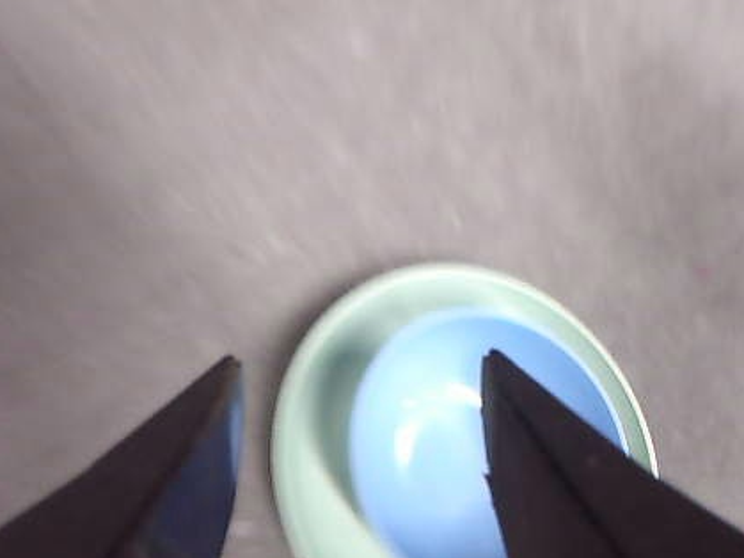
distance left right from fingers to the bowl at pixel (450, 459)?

Roughly 4.3 centimeters right for the bowl at pixel (450, 459).

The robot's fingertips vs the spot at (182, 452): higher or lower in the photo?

In the photo, the robot's fingertips appear higher than the spot at (182, 452).

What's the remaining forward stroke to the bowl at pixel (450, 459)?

23.9 centimeters in the pointing direction.

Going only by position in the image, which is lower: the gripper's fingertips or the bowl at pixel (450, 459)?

The bowl at pixel (450, 459) is lower in the image.

